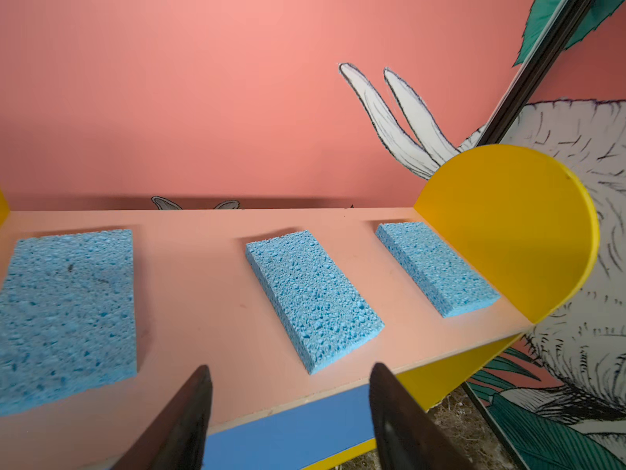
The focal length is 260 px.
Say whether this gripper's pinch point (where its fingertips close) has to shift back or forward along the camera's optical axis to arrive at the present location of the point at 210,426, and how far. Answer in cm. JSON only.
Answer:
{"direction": "forward", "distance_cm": 5.6}

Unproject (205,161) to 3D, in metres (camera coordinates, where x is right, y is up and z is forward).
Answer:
(-0.199, 0.127, 0.468)

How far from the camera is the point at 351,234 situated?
0.33m

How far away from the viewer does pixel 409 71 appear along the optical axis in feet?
1.71

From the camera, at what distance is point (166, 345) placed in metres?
0.17

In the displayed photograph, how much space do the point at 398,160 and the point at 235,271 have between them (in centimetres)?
52.9

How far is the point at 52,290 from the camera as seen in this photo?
16.0 centimetres

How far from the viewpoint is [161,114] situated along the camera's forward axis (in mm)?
393

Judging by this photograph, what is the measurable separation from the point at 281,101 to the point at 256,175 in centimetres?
14.1

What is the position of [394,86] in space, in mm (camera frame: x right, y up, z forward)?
(158, 275, 530)

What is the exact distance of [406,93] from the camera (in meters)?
0.55

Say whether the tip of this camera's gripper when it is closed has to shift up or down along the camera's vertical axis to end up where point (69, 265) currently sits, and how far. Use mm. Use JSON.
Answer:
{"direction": "up", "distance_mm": 27}

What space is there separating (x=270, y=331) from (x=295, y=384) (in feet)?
0.13

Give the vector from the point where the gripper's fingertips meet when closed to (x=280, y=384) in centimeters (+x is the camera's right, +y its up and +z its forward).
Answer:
(-1.3, -4.6, 8.5)

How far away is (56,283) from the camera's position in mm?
165

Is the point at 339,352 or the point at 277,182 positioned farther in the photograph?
the point at 277,182

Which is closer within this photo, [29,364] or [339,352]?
[29,364]

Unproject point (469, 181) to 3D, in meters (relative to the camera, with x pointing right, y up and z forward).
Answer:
(0.199, 0.065, 0.358)

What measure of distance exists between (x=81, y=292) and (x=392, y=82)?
22.33 inches

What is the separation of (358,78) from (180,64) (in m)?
0.31

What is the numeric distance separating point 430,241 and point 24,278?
1.265 feet

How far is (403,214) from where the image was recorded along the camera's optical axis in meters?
0.41

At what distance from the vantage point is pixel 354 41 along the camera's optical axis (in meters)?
0.45

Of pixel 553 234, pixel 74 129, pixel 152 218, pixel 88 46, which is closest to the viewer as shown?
pixel 152 218

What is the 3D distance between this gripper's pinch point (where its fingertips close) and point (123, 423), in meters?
0.12

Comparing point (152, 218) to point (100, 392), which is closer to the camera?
point (100, 392)

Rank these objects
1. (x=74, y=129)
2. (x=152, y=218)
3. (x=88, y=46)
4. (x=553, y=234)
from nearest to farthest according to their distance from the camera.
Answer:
(x=152, y=218)
(x=553, y=234)
(x=88, y=46)
(x=74, y=129)
